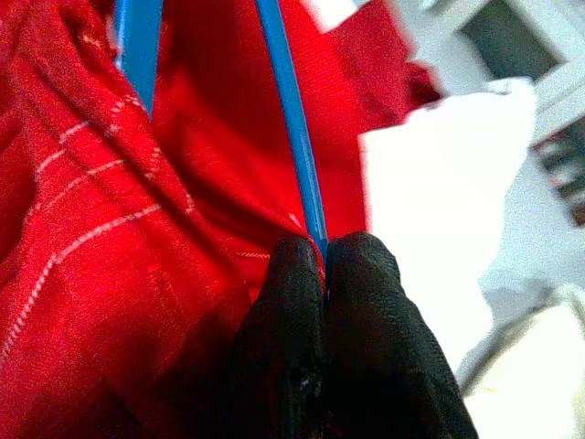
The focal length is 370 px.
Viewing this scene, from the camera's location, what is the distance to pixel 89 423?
0.061m

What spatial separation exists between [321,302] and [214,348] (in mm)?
22

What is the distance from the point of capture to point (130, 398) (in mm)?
61

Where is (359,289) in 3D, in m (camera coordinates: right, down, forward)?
(0.013, 0.014, 0.070)

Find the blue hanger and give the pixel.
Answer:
(292, 118)

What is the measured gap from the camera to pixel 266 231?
108 mm

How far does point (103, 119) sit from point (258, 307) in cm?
5.0

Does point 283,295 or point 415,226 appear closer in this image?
point 283,295

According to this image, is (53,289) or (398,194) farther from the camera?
(398,194)

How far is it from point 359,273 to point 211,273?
0.031 m

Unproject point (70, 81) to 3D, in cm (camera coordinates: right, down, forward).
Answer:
(-4.7, -2.8, 7.9)

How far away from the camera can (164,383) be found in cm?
6.3

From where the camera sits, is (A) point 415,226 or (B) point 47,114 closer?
(B) point 47,114

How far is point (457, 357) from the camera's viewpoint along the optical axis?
10.09 inches

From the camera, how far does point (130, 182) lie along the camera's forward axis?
0.076m

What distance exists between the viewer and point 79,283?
0.218 feet

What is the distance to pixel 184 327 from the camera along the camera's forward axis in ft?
0.227

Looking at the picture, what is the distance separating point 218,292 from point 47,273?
0.032m
